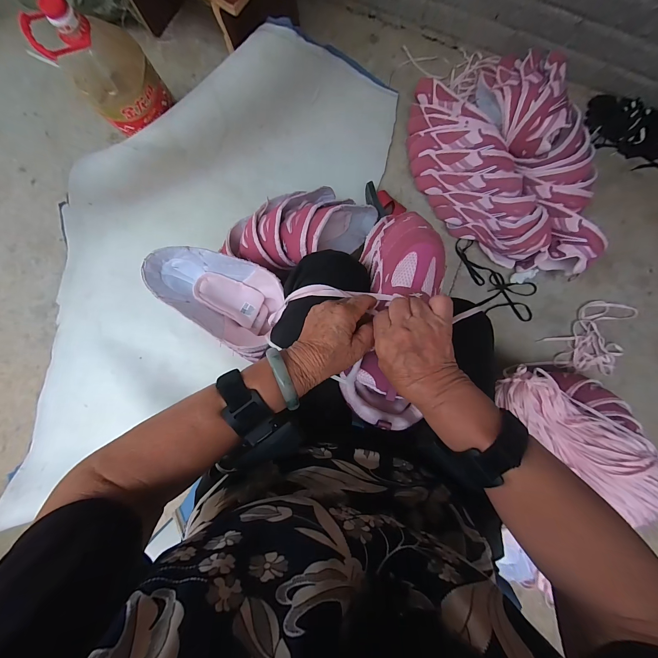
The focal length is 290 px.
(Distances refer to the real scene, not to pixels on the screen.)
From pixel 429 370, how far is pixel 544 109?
0.682 metres

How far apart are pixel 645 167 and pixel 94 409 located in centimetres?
160.5

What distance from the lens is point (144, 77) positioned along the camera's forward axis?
61.7 centimetres

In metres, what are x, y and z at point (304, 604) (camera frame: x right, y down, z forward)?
(-0.014, 0.160, 0.169)

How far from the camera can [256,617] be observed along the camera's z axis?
161 millimetres

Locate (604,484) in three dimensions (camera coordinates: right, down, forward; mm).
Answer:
(548, 309, 580)

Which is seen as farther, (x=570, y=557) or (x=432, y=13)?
(x=432, y=13)

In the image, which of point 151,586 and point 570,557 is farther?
point 570,557

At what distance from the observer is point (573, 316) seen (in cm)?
78.0

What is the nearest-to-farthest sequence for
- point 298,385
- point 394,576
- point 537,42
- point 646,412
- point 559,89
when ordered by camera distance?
point 394,576
point 298,385
point 559,89
point 537,42
point 646,412

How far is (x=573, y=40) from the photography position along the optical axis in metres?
0.692

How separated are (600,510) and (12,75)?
1509 millimetres

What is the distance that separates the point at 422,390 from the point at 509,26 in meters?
0.963

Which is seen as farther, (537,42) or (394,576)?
(537,42)

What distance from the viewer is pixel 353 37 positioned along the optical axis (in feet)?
2.674

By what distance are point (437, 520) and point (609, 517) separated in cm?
13.7

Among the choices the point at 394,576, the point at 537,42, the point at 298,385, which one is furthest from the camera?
the point at 537,42

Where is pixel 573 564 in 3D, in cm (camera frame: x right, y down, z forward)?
(17.6, 16.9, 21.0)

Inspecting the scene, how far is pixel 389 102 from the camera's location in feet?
2.601

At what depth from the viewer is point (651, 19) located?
60.8 centimetres

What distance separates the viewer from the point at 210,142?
705 mm

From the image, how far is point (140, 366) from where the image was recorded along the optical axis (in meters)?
0.803
